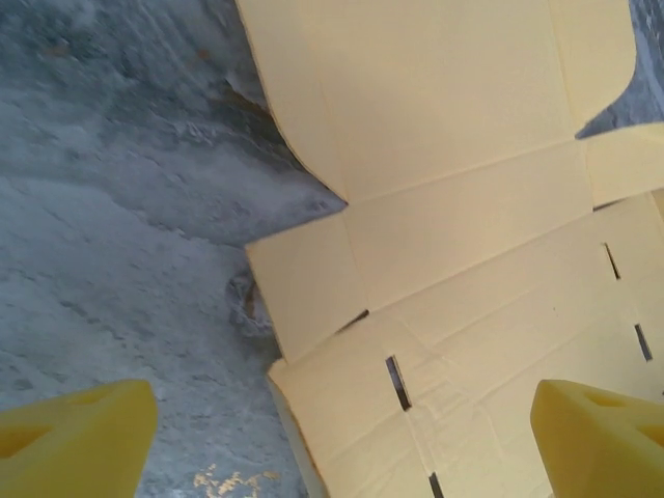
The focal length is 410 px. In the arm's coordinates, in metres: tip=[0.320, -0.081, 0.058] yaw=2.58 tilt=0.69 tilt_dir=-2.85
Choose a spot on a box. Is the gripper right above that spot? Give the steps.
Box: at (473, 275)
Where the gripper would land: (285, 369)
Offset right in the image ≈ 0.089 m
Offset up in the image ≈ 0.028 m
Image right, in the arm's axes = (cos(yaw), sin(yaw)) = (cos(2.58), sin(2.58)) = (-0.846, 0.533)
Image up, in the arm's axes = (-sin(yaw), cos(yaw)) = (-0.533, -0.846)
Move = offset right * image right + offset up * image up = 0.089 * (-0.846, 0.533) + 0.028 * (-0.533, -0.846) = (-0.090, 0.024) m
Goal = tip + move = (0.320, -0.081) + (-0.090, 0.024) = (0.230, -0.057) m
Length of the move = sqrt((-0.090)^2 + 0.024^2) = 0.093 m
Lined up (within 0.02 m)? 0.093 >= 0.02, so no
